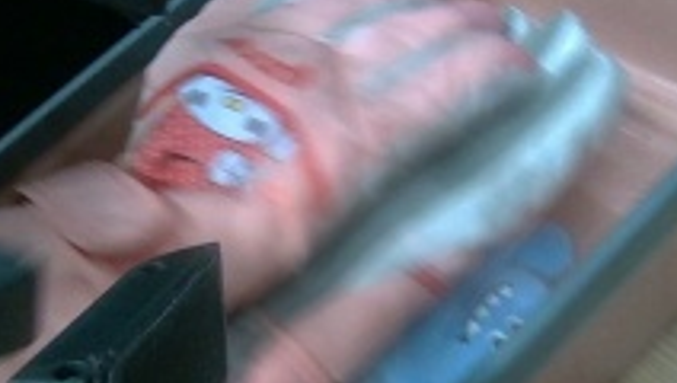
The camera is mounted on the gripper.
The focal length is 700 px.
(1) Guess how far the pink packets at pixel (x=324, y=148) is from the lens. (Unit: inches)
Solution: roughly 7.2 in
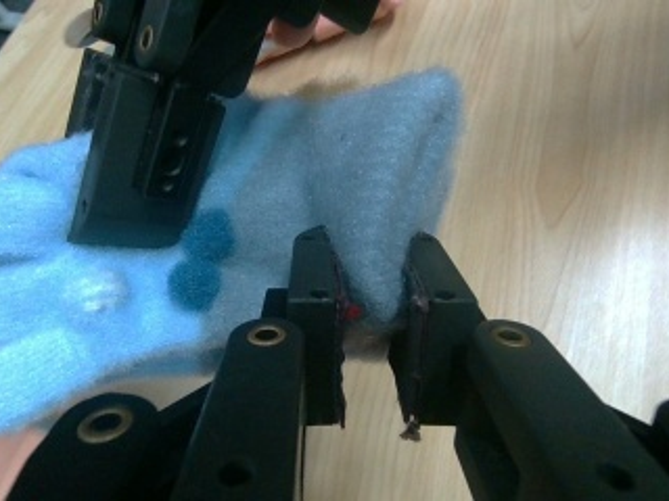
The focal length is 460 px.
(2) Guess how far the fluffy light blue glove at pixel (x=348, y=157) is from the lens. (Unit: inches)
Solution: roughly 3.7 in
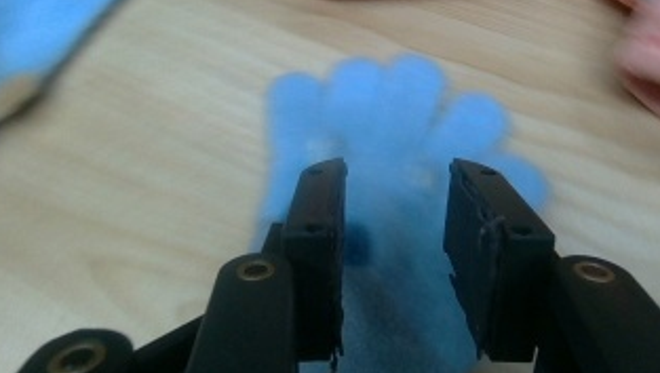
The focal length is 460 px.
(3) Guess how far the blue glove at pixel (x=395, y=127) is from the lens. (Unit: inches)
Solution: roughly 5.2 in
